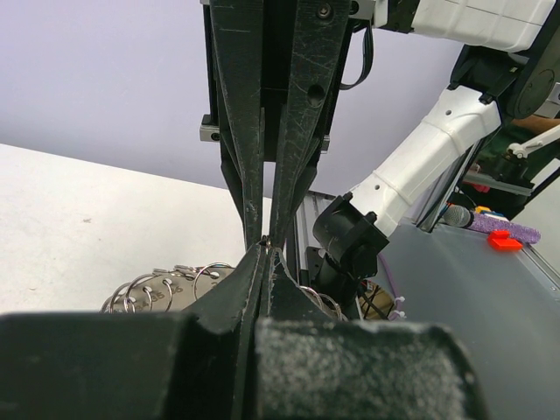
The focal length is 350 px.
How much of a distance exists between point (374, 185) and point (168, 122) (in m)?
0.447

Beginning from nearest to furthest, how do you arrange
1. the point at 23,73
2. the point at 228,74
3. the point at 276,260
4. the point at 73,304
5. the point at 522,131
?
1. the point at 276,260
2. the point at 228,74
3. the point at 73,304
4. the point at 23,73
5. the point at 522,131

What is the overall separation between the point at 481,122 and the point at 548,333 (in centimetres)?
40.7

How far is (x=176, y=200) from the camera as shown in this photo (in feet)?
2.052

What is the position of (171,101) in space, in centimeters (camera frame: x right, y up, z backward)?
(-20.6, 21.7, -65.9)

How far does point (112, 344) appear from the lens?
3.2 centimetres

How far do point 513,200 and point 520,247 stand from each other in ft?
2.379

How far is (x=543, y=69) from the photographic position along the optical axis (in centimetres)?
36.2

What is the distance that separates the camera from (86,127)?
68.5 cm

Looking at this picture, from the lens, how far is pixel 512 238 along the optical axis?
79.5 cm

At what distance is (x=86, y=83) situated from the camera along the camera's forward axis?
64.1cm

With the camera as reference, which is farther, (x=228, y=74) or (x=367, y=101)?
(x=367, y=101)

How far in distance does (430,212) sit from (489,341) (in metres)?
0.301

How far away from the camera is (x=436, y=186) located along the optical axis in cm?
72.8

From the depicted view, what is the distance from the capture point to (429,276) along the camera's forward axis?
0.619 meters

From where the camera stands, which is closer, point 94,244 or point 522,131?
point 94,244

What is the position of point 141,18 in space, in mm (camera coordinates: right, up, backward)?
(-235, 336, -585)

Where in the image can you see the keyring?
(162, 284)
